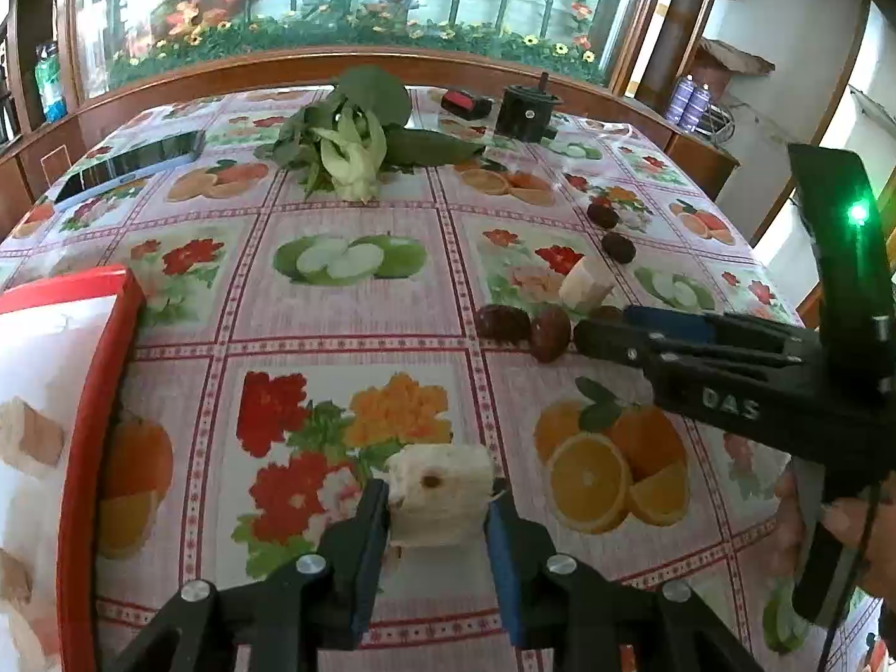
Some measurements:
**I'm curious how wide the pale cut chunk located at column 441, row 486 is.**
2.8 cm

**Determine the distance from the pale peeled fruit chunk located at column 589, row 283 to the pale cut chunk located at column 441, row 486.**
14.5 cm

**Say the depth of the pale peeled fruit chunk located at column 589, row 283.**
19.1 cm

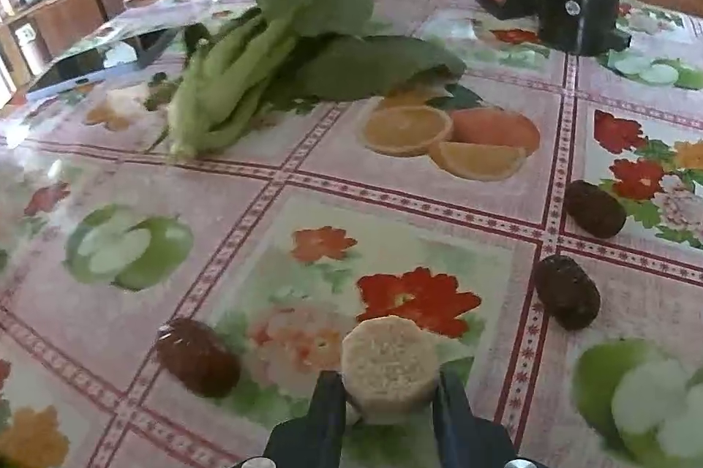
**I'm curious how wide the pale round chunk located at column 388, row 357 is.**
2.3 cm

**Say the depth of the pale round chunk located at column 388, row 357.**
10.8 cm

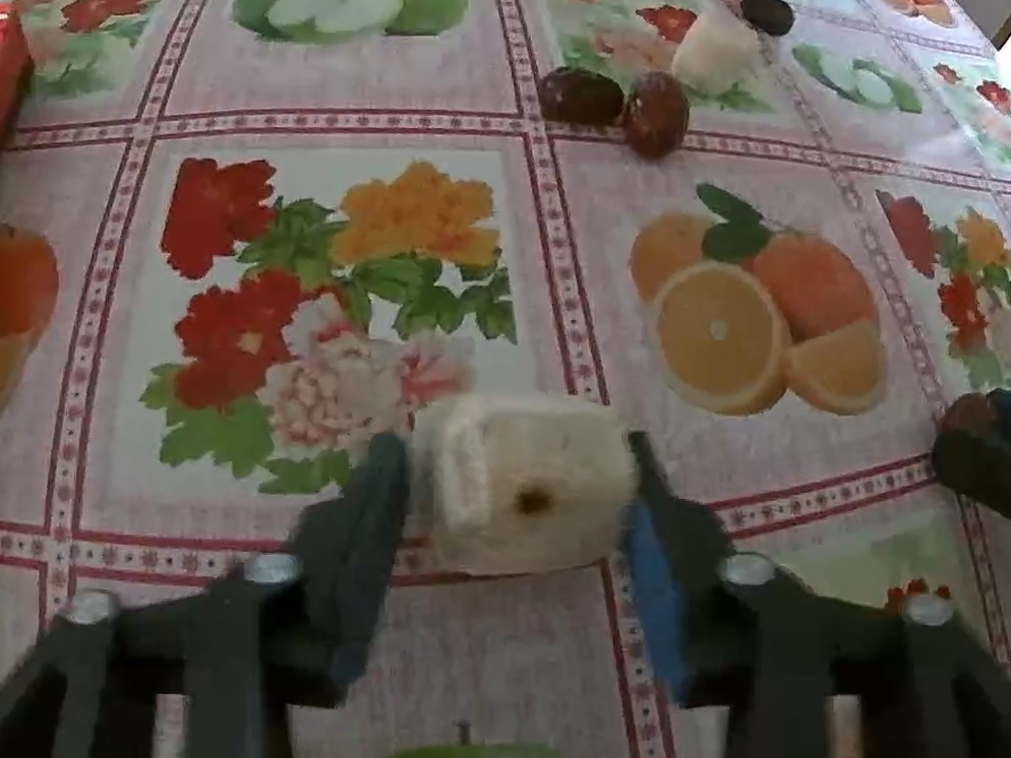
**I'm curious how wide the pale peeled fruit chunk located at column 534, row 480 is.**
3.7 cm

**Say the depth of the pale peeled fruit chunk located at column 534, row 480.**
10.1 cm

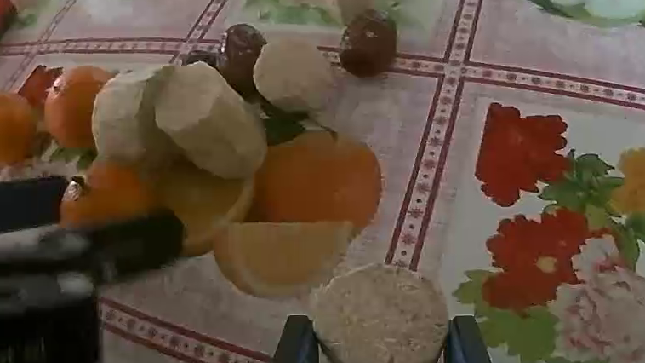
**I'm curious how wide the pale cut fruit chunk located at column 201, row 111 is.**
2.6 cm

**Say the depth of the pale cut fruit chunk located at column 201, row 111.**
15.5 cm

